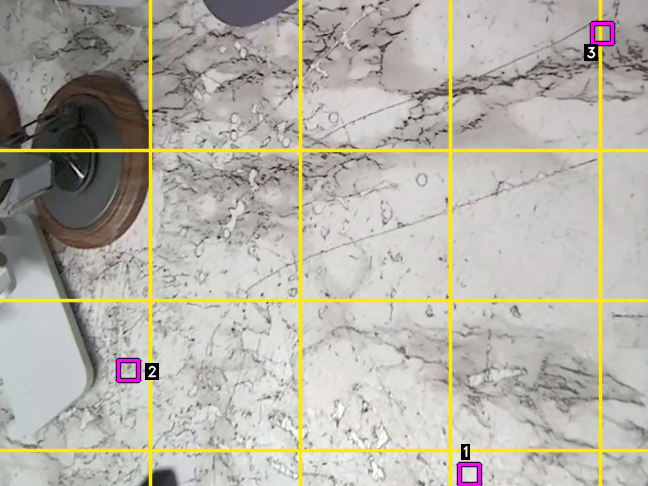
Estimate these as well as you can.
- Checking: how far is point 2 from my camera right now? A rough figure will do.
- It's roughly 38 centimetres from the lens.
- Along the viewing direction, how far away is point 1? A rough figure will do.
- I'd estimate 28 centimetres.
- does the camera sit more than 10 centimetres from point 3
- yes
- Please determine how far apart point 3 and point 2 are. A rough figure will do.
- Roughly 29 centimetres.
